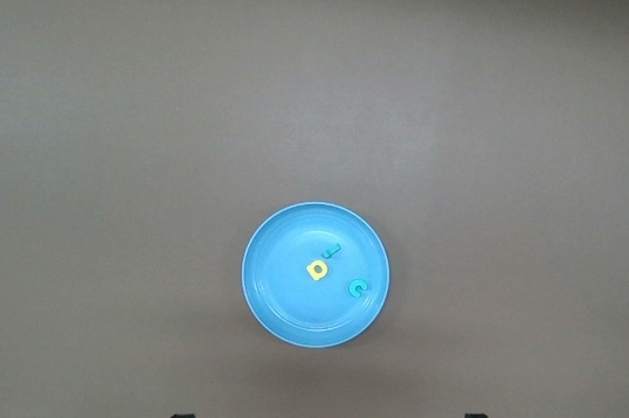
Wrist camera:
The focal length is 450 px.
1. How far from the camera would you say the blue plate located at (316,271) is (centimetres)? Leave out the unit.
62.3
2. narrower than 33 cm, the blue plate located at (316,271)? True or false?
True
